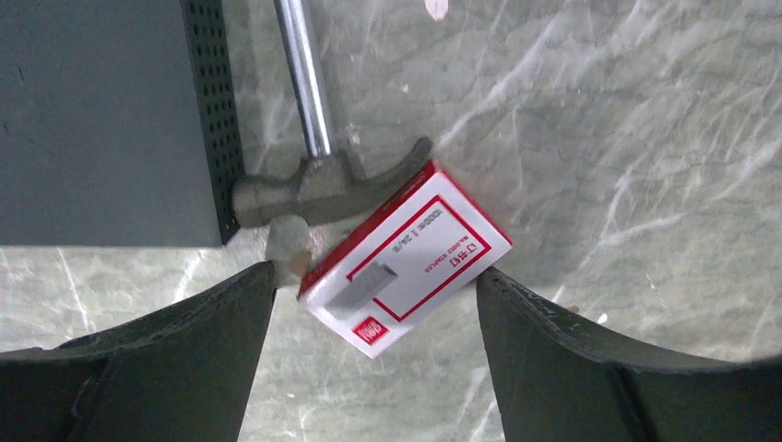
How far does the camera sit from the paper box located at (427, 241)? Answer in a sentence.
From where the picture was taken, the paper box located at (427, 241) is about 13.0 cm away.
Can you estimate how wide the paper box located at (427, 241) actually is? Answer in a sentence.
Measured across, the paper box located at (427, 241) comes to 3.9 cm.
